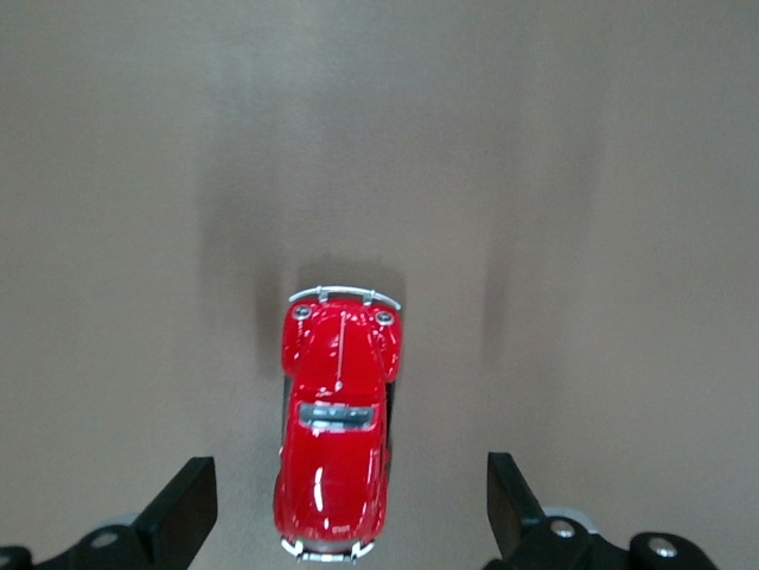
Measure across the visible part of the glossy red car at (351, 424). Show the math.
Physical size ≈ 3.8 cm
Endpoints: (284, 420), (388, 427)
Size in pixels = √((388 − 284)² + (427 − 420)²) = 104 px
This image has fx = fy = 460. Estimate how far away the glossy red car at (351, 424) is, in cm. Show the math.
Depth = focal length × physical size ÷ size in pixels = 460 × 3.8 ÷ 104 = 16.8 cm
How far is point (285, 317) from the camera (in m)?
0.173
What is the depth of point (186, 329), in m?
0.187
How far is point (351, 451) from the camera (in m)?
0.161
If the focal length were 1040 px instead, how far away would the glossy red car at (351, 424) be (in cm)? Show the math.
Depth = focal length × physical size ÷ size in pixels = 1040 × 3.8 ÷ 104 = 38.0 cm
